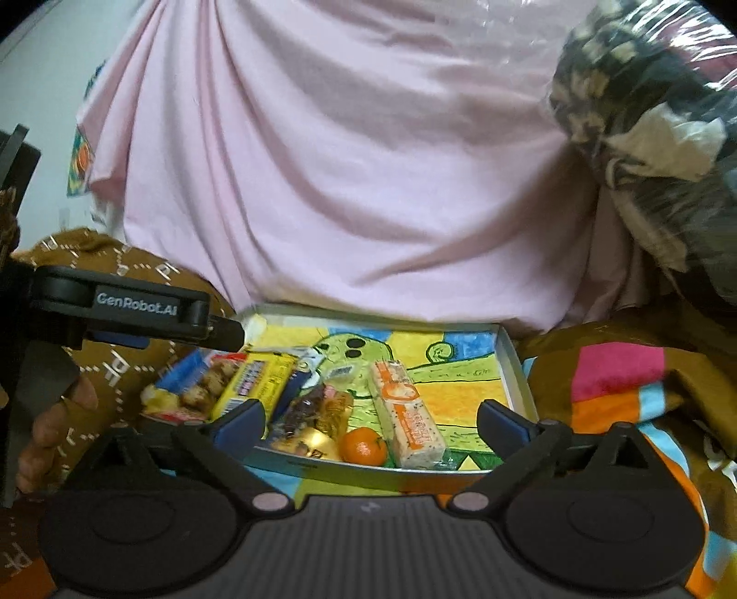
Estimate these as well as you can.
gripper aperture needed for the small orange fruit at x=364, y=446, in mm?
37 millimeters
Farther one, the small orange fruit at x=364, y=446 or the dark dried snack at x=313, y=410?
That's the dark dried snack.
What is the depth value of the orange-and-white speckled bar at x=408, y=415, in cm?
Depth: 27.2 centimeters.
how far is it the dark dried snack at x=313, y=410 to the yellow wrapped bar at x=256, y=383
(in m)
Somewhere around 0.059 meters.
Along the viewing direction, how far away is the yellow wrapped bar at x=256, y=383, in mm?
About 298 millimeters.
